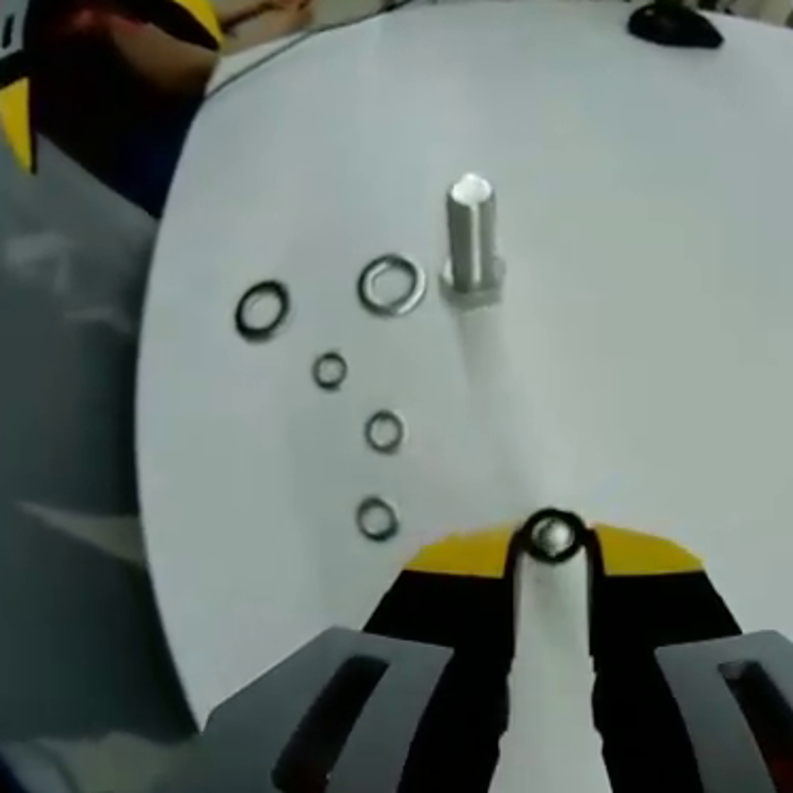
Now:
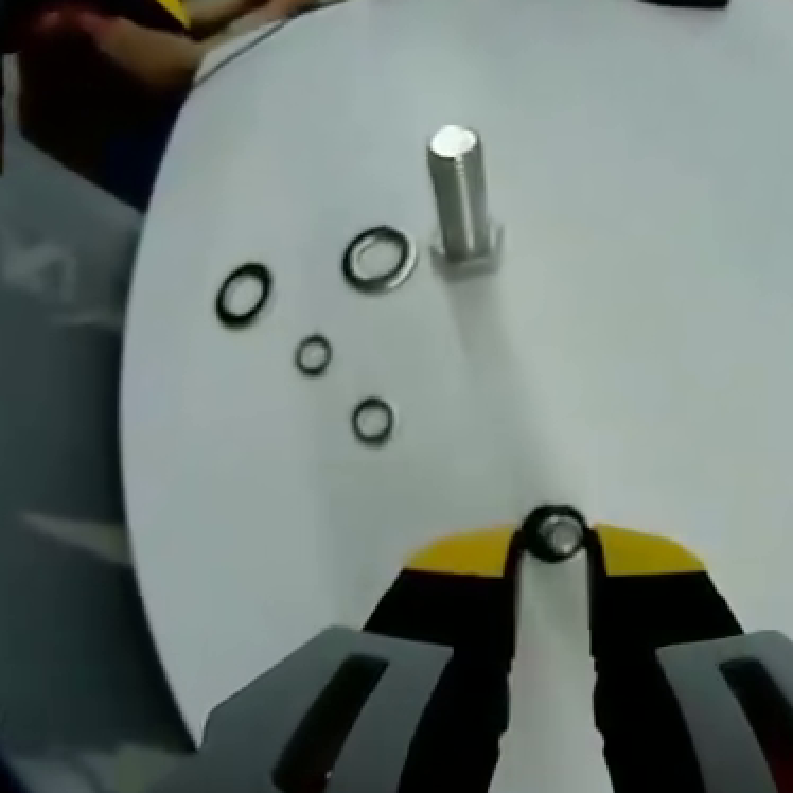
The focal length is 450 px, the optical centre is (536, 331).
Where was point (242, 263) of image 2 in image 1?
[260, 280]
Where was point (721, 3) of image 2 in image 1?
[718, 43]
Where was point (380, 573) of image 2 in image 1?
[381, 575]
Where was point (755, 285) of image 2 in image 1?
[732, 321]
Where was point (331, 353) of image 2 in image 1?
[346, 369]
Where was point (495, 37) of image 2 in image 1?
[501, 72]
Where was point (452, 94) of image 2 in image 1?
[460, 130]
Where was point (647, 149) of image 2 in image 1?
[639, 191]
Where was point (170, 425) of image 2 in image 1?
[187, 428]
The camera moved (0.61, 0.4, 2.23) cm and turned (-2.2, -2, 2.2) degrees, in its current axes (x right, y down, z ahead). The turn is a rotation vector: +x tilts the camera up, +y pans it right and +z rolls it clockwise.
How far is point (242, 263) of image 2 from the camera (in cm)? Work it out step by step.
Match in image 1: (260, 280)
Lens distortion: too large to triangulate
Depth ≈ 19.5 cm
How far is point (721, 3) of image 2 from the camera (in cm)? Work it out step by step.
Match in image 1: (718, 43)
Lens distortion: too large to triangulate
Depth ≈ 34.0 cm
